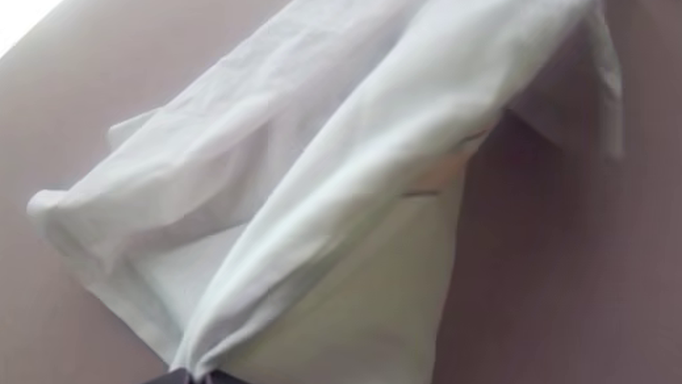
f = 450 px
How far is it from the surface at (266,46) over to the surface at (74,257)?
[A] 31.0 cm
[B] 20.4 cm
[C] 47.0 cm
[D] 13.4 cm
B
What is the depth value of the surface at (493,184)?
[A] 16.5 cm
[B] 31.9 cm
B
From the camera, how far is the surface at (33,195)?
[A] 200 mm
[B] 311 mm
B
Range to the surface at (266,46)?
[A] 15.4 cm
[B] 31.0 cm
B
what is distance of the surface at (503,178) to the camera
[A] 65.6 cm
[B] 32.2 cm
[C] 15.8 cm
B
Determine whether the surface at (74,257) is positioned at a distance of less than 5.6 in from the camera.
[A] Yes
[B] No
B
